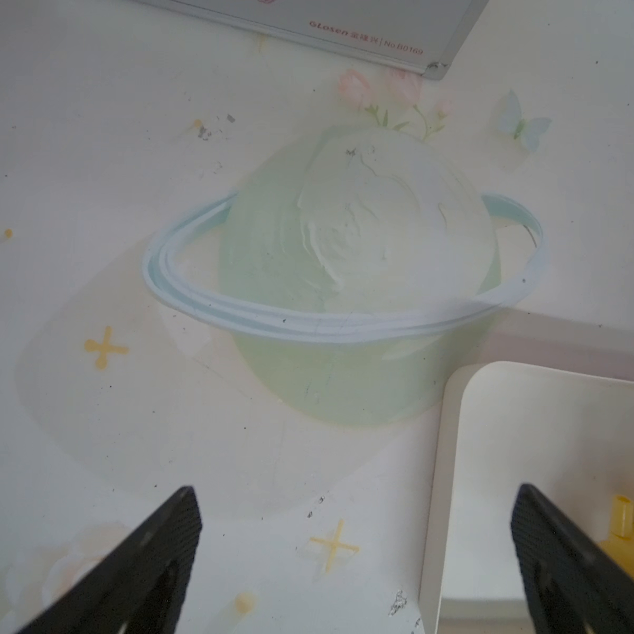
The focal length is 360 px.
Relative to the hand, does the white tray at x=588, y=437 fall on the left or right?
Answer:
Right.
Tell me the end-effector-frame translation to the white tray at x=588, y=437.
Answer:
Right 172 mm, down 115 mm, forward 135 mm.
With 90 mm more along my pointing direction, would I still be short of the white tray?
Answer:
Yes.
